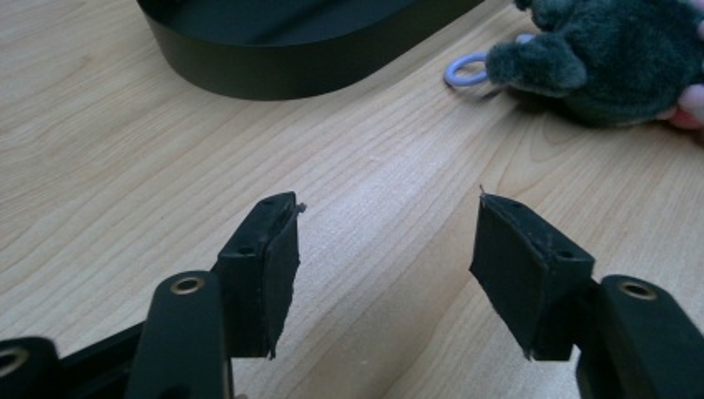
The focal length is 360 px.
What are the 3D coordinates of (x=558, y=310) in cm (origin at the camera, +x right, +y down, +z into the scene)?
(4.0, 2.2, 7.0)

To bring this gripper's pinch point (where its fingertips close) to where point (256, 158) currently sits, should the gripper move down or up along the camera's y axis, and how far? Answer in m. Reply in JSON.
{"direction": "up", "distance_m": 0.026}

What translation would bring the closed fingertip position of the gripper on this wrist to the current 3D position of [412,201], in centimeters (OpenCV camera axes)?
(1.5, -0.7, 3.6)

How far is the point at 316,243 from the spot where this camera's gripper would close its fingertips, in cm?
3.6

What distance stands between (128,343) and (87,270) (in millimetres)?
90

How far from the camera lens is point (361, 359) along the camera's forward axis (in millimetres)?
116

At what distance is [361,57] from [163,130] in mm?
103

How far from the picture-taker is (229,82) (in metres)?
0.177

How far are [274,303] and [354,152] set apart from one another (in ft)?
0.325

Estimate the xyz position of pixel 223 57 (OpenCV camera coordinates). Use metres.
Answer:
(-0.060, -0.066, 0.167)

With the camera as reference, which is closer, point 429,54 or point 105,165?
point 105,165

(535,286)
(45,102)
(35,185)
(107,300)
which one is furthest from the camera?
(45,102)

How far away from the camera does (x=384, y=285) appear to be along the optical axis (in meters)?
0.130

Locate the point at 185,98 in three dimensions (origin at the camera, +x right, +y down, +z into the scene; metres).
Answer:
(-0.086, -0.052, 0.184)

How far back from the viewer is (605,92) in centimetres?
15.3

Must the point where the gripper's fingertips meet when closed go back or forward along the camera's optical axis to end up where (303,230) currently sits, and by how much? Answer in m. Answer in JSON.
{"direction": "forward", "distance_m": 0.029}

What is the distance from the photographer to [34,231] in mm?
140

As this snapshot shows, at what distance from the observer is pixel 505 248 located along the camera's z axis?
0.082m

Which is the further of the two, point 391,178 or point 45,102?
point 45,102

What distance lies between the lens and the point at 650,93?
151mm

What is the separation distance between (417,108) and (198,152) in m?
0.107

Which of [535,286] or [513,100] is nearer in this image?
[535,286]

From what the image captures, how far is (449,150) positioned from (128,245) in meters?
0.139

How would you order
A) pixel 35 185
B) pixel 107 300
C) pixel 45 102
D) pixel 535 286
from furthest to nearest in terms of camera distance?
pixel 45 102
pixel 35 185
pixel 107 300
pixel 535 286

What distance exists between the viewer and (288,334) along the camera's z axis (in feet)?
0.393

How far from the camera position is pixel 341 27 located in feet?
0.712

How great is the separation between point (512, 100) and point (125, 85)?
8.00 inches
